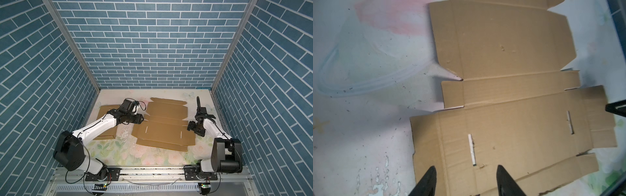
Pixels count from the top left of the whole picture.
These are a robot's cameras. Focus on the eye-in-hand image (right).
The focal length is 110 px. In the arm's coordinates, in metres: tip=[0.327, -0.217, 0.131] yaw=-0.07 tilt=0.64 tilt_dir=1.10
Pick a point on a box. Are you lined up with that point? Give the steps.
Box: at (516, 119)
Going straight down, the gripper lands at: (446, 144)
Error right in the picture ≈ 0.155 m
Error up in the picture ≈ 0.043 m
Picture right, in the arm's axes = (cos(yaw), sin(yaw)) = (cos(-0.07), sin(-0.07)) = (0.998, -0.070)
Picture up, in the arm's axes = (-sin(yaw), cos(yaw)) = (0.070, 0.998)
Move = error right · picture right + error up · picture up = 0.155 · (0.998, -0.070) + 0.043 · (0.070, 0.998) = (0.158, 0.032) m
Goal = tip + move = (0.327, -0.217) + (0.158, 0.032) = (0.485, -0.185) m
Distance to move = √(0.158² + 0.032²) = 0.161 m
Lined up (within 0.02 m)? 0.161 ≥ 0.02, so no
